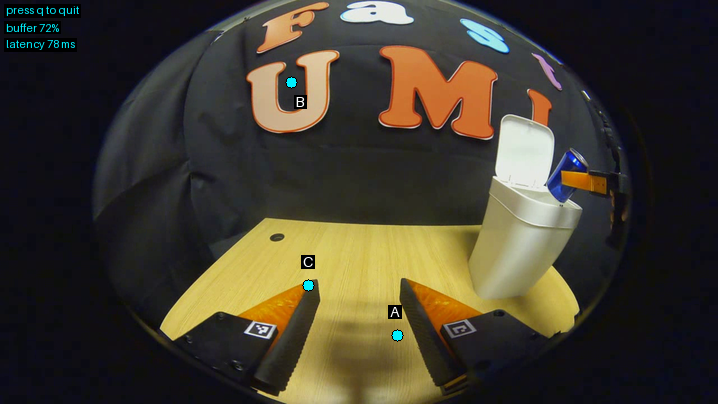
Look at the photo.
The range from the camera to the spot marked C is 13.2 centimetres.
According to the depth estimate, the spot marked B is 38.1 centimetres from the camera.
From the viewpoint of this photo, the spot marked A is 24.9 centimetres away.
